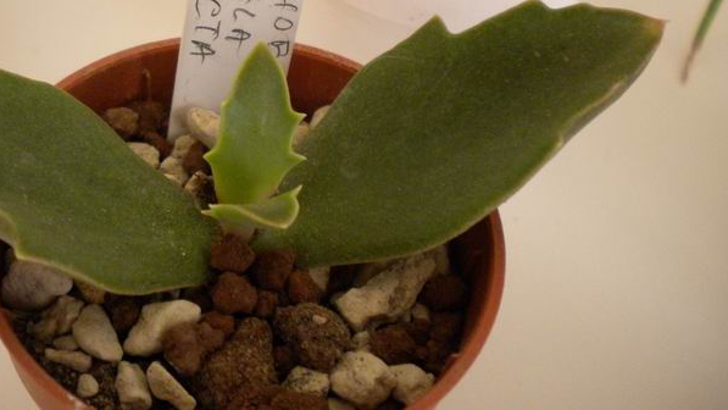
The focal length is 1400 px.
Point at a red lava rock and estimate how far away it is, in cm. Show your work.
Pixel: (314, 334)
Edge pixels: (277, 310), (342, 354)
Span in the image = sqrt((342 - 277)^2 + (354 - 310)^2) = 78 px
True span ≈ 1.4 cm
Depth = focal length * true span / span in the image = 1400 * 1.4 / 78 = 25.1 cm
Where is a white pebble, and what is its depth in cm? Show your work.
Pixel: (387, 292)
Edge pixels: (345, 319), (434, 261)
Span in the image = sqrt((434 - 345)^2 + (319 - 261)^2) = 106 px
True span ≈ 2.0 cm
Depth = focal length * true span / span in the image = 1400 * 2.0 / 106 = 26.4 cm
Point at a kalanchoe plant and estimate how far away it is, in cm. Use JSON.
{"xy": [342, 186], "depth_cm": 26.3}
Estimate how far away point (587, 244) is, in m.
0.342
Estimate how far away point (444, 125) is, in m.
0.256
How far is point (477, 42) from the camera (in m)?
0.256
